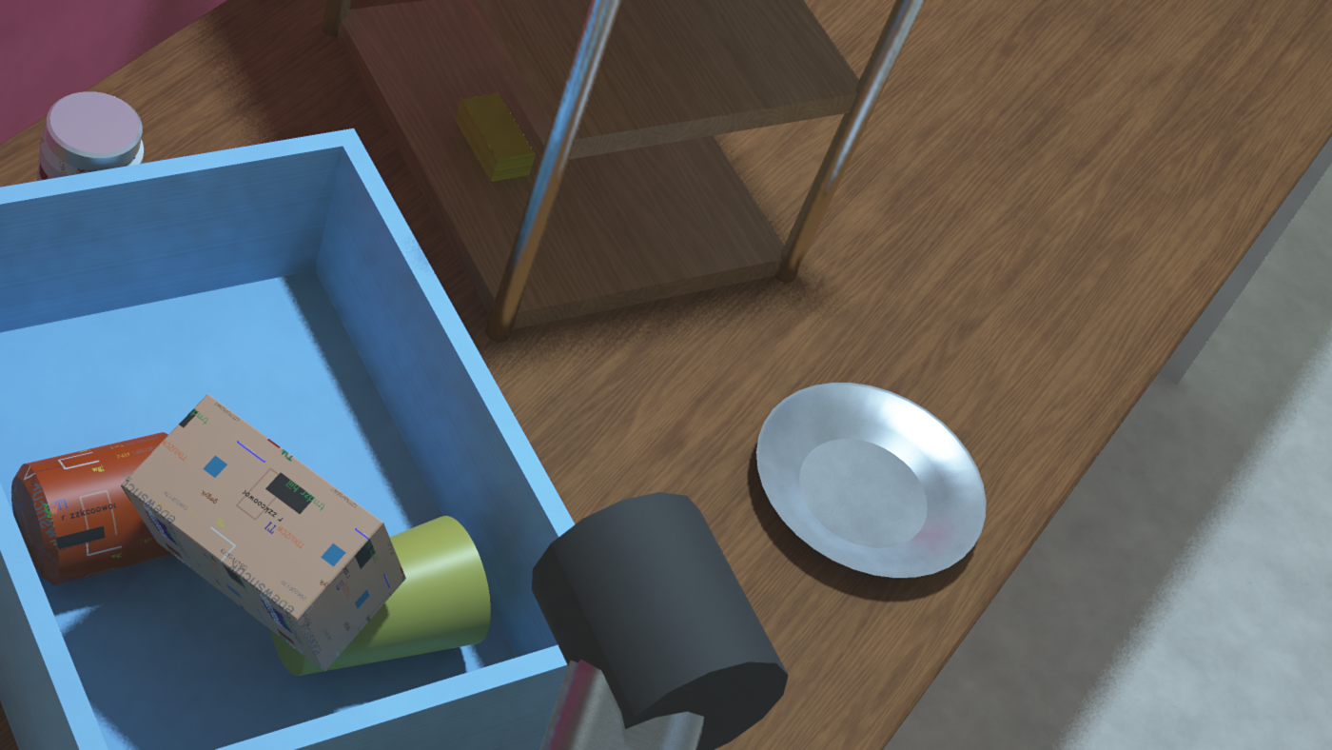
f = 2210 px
Seen from the camera, the plate seen at (871, 480) lies at a depth of 1.48 m.
Looking through the camera, the spot at (947, 363) is about 1.57 m away.
The depth at the block seen at (495, 137) is 1.54 m.
From where the picture was taken, the box seen at (265, 531) is about 1.15 m away.
